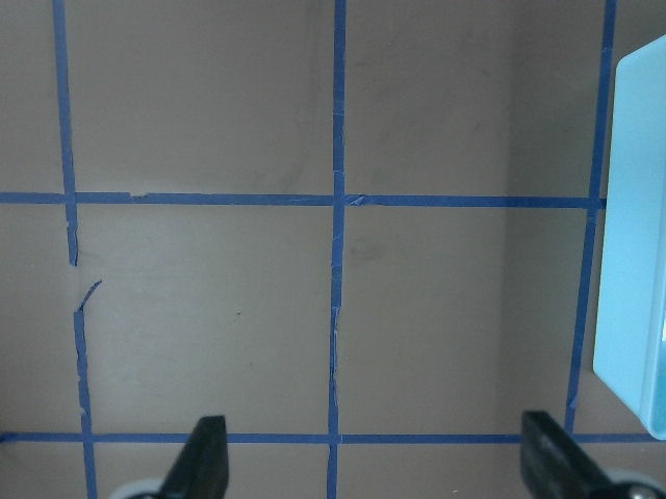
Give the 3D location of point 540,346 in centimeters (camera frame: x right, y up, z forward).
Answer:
(20.1, -9.5, 47.4)

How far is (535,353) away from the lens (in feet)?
1.561

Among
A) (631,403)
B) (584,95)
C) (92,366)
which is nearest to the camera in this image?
(631,403)

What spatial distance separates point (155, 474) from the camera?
19.41 inches

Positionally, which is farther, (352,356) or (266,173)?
(352,356)

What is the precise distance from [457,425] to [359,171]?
273mm

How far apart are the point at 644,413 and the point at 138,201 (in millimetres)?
466

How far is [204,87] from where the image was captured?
427 mm

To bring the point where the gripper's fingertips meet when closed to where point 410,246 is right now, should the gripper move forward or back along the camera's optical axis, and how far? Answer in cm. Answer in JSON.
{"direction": "forward", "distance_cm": 29.5}

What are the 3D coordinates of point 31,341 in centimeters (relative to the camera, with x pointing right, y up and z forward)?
(-29.3, -8.9, 46.6)

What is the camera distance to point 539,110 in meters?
0.435

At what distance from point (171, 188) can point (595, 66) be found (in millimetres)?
397

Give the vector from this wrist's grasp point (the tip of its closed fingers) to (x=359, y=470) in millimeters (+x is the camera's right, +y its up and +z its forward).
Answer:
(13, -169, 336)

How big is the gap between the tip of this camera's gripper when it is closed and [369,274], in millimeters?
302

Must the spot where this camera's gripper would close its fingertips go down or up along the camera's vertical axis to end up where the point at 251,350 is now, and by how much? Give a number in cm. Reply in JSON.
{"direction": "down", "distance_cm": 4.1}

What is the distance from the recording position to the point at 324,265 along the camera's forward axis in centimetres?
45.7

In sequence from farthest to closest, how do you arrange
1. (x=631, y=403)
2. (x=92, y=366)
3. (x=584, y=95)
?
1. (x=92, y=366)
2. (x=584, y=95)
3. (x=631, y=403)

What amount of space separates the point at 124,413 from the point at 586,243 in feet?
1.569

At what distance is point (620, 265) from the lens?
0.425m

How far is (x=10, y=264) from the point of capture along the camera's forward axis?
1.486 ft

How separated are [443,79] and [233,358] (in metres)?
0.325

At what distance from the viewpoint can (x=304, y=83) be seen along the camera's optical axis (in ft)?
1.403

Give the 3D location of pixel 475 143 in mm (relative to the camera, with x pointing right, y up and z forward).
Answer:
(127, 96, 439)

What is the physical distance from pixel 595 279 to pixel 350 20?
0.331 meters

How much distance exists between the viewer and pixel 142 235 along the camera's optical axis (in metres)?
0.450

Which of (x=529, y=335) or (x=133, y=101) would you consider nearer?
(x=133, y=101)

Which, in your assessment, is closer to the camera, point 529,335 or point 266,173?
point 266,173
